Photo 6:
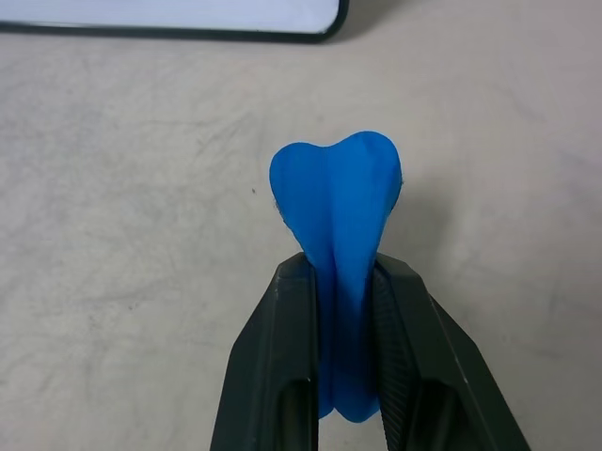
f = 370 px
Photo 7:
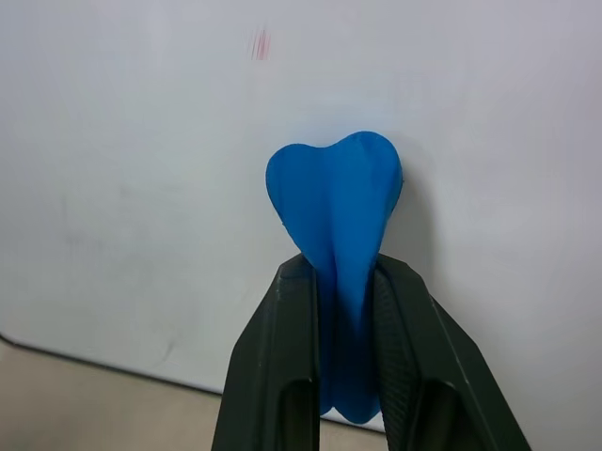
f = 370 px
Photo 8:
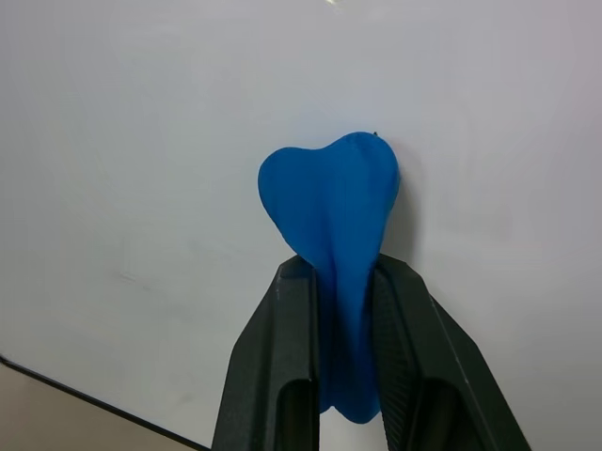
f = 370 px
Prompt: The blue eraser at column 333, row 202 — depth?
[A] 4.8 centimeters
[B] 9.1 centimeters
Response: B

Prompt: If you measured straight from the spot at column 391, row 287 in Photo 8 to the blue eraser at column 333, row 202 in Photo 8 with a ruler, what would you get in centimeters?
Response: 2.6 centimeters

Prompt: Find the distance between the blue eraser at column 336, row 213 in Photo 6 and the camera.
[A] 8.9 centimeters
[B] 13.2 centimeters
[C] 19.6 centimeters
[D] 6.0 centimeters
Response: A

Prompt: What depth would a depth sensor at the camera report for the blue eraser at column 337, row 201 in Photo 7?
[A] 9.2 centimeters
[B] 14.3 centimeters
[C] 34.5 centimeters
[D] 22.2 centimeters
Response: A

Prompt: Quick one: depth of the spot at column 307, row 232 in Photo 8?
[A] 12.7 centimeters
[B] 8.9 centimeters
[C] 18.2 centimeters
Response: B

